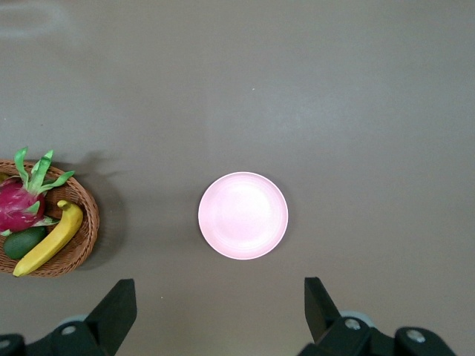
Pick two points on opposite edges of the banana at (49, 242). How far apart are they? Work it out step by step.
Actual size ≈ 17.5 cm
Opposite edges: (30, 272), (75, 204)
Apparent size = √((75 - 30)² + (272 - 204)²) = 82 px
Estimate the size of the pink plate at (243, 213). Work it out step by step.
Actual size ≈ 19.7 cm
Opposite edges: (198, 215), (287, 215)
Apparent size = 287 - 198 = 89 px
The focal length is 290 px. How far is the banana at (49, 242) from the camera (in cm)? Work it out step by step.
Distance = focal length · actual size / apparent size = 290 · 17.5 / 82 = 61.9 cm
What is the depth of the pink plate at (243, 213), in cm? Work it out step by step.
Distance = focal length · actual size / apparent size = 290 · 19.7 / 89 = 64.2 cm
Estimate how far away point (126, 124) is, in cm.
63.8
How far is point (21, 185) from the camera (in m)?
0.57
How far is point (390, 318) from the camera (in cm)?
66.8
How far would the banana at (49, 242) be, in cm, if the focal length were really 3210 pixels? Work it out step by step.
Distance = focal length · actual size / apparent size = 3210 · 17.5 / 82 = 685.1 cm
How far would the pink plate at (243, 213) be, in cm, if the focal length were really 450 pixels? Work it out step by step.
Distance = focal length · actual size / apparent size = 450 · 19.7 / 89 = 99.6 cm
